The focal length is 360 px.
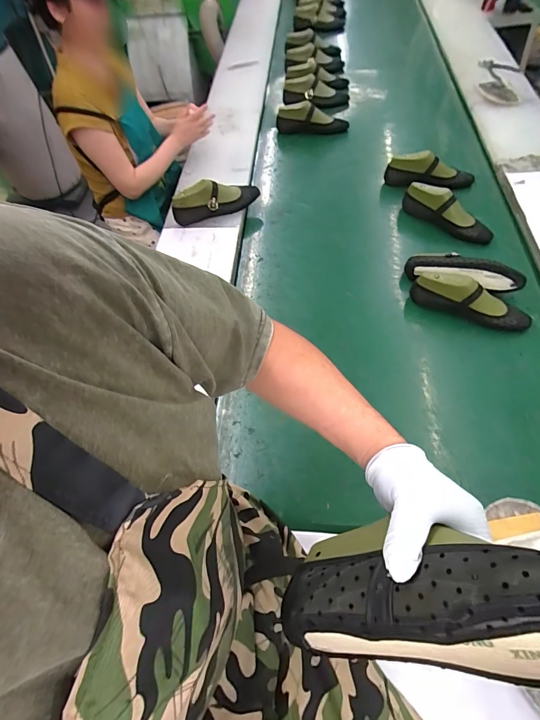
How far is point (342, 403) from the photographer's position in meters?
0.381

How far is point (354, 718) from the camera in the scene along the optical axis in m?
0.427

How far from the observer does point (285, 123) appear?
60.91 inches

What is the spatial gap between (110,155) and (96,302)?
1239 millimetres

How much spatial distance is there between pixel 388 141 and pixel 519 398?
1158 mm

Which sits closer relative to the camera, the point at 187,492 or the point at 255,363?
the point at 187,492

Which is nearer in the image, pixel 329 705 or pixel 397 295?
pixel 329 705

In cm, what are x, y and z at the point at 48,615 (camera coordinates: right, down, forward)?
(-10.2, 11.8, 16.6)

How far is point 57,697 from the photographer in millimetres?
187

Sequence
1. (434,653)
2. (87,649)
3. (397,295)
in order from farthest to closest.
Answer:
(397,295), (434,653), (87,649)

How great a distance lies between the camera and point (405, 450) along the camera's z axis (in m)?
0.343

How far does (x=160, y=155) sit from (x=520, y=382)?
1.333 meters

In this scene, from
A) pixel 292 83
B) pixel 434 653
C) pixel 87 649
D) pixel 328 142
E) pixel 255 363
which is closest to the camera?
pixel 87 649

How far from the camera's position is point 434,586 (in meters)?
0.251

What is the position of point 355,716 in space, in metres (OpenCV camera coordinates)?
(0.103, 0.426, 0.430)

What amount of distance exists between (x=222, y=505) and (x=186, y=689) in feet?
0.409

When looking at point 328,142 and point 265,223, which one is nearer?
point 265,223

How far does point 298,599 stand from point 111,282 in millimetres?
298

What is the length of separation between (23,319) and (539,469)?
0.901 metres

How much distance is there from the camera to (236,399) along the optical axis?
86.7cm

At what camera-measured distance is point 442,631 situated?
24.6 cm

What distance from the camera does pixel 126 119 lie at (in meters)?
1.259

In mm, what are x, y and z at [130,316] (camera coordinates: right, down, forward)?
(-94, -29, 241)
